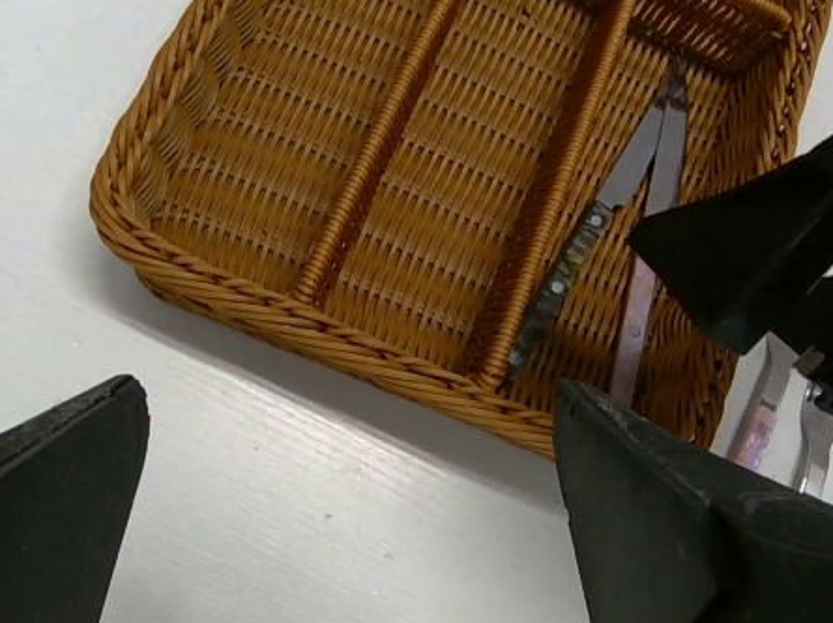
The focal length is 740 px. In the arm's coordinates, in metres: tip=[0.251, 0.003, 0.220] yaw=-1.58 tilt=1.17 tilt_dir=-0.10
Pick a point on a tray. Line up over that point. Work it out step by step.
Tray: pixel (414, 62)
Going straight down, the gripper lands at: (275, 466)
Error right in the image ~ 0.053 m
Error up in the image ~ 0.180 m
Image right, in the arm's axes = (cos(yaw), sin(yaw)) = (cos(-1.58), sin(-1.58)) = (-0.009, -1.000)
Image up, in the arm's axes = (-sin(yaw), cos(yaw)) = (1.000, -0.009)
Move = error right * image right + error up * image up = 0.053 * (-0.009, -1.000) + 0.180 * (1.000, -0.009) = (0.180, -0.055) m
Goal = tip + move = (0.251, 0.003) + (0.180, -0.055) = (0.431, -0.052) m
Distance to move = sqrt(0.180**2 + (-0.055)**2) = 0.188 m
Lined up to begin with (within 0.02 m)? 0.188 >= 0.02, so no
